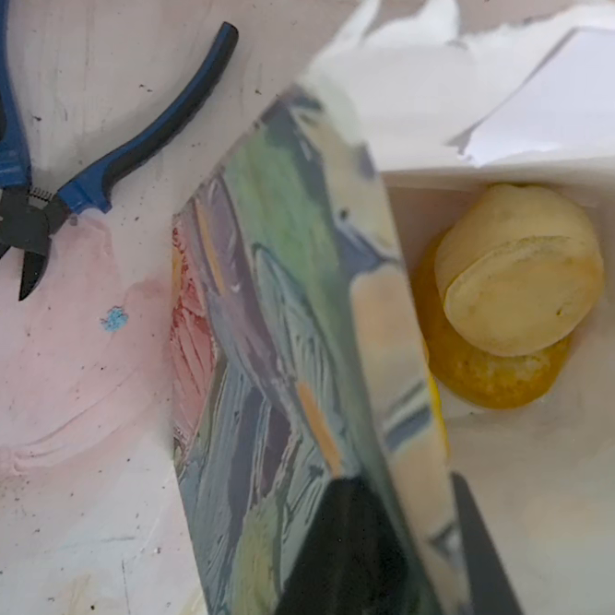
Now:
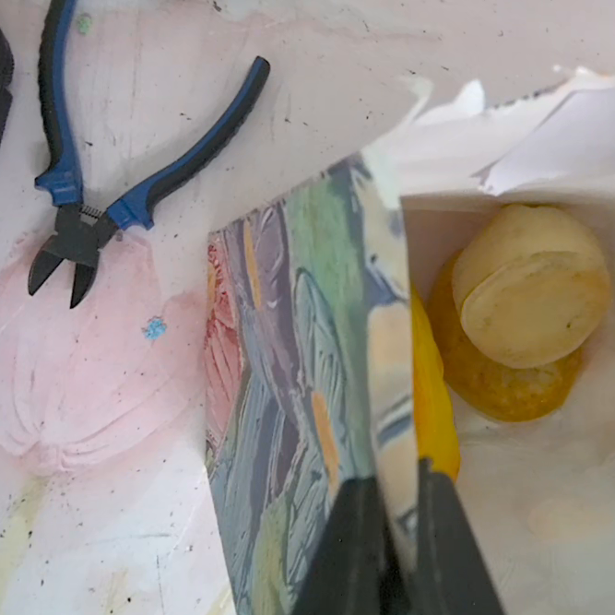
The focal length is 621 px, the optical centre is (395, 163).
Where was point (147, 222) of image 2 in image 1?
[103, 204]
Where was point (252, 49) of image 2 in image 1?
[218, 14]
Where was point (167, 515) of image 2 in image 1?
[132, 518]
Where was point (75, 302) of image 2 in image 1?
[24, 293]
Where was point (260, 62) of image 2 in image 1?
[227, 28]
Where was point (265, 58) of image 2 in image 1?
[233, 24]
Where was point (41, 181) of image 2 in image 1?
out of view
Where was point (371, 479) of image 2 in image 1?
on the gripper
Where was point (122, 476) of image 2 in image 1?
[81, 478]
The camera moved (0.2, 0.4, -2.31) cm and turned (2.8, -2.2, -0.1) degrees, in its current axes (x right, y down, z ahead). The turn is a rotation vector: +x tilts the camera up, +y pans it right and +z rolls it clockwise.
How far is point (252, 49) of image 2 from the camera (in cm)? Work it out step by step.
In image 1: (218, 14)
Lens distortion: small, but non-square pixels can throw off triangulation
Estimated depth ≈ 34.9 cm
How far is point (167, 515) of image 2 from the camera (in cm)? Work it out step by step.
In image 1: (132, 518)
Lens distortion: small, but non-square pixels can throw off triangulation
Estimated depth ≈ 29.9 cm
